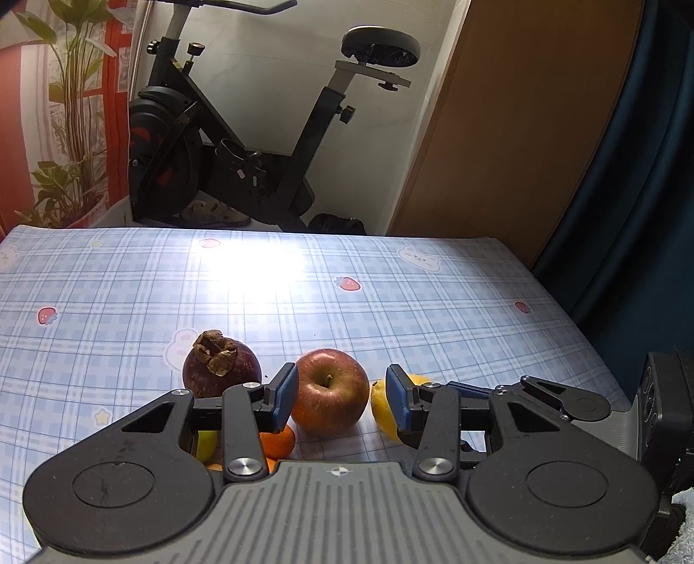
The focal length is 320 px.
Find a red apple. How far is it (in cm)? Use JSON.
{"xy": [333, 384], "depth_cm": 22.1}
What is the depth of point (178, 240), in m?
0.38
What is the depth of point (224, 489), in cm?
5.3
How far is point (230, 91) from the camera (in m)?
1.03
